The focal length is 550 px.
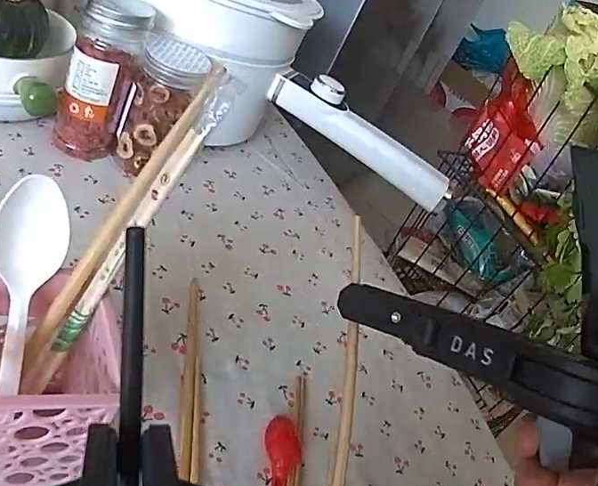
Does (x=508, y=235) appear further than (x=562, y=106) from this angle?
Yes

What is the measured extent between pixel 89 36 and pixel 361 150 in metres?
0.280

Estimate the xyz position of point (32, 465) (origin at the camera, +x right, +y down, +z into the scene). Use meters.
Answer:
(-0.124, 0.108, 0.225)

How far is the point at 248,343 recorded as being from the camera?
40.4 cm

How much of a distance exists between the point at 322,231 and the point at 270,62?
0.578 feet

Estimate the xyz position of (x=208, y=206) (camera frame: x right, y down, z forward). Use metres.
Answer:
(-0.083, -0.034, 0.502)

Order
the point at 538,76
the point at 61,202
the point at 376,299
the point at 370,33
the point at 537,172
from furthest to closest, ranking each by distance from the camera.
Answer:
the point at 370,33
the point at 537,172
the point at 538,76
the point at 376,299
the point at 61,202

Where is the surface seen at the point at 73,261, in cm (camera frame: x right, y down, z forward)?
(-16.3, 1.2, 37.3)

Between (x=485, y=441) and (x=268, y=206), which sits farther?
(x=268, y=206)

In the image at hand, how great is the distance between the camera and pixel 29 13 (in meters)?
0.430

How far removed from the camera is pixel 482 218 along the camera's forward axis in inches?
25.32

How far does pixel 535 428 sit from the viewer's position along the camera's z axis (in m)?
0.208

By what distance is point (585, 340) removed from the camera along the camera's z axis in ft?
0.606

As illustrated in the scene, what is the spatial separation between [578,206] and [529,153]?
433mm

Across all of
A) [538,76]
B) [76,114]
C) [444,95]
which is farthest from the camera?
[444,95]

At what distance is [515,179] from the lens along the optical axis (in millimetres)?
598

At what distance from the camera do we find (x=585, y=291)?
0.189 m

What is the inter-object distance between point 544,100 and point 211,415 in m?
0.486

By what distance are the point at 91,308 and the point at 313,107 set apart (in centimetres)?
36.7

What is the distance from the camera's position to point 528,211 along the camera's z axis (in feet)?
1.951

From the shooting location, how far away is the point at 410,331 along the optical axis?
0.684ft

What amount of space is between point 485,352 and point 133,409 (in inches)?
5.01

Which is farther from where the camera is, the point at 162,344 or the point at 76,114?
the point at 76,114
